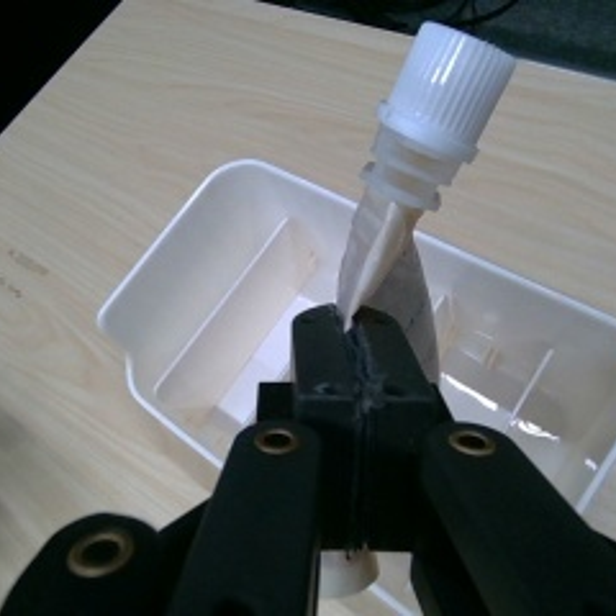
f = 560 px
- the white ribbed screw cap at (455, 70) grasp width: 1.6 cm
